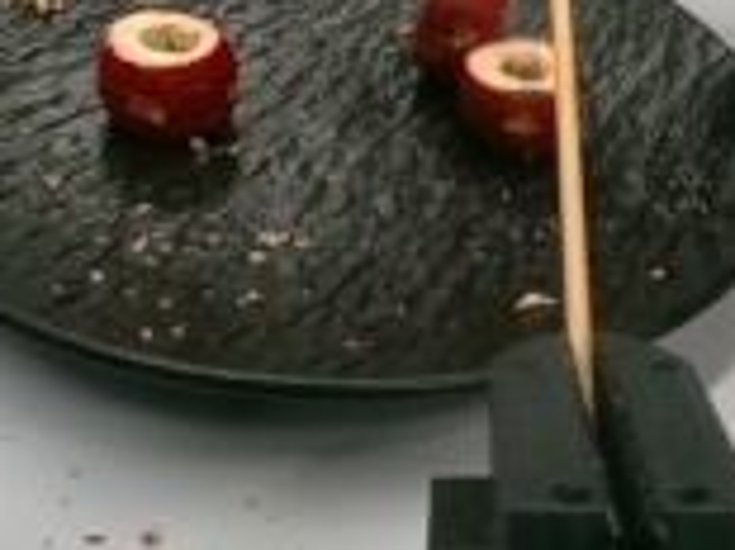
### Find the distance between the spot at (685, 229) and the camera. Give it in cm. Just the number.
21.3

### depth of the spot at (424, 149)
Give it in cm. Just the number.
24.8

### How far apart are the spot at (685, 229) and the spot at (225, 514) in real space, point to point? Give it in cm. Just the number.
11.1

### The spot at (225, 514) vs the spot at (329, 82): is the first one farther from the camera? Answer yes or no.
no

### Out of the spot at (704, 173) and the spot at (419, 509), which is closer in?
spot at (419, 509)

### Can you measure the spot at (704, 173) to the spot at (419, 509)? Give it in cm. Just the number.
10.8

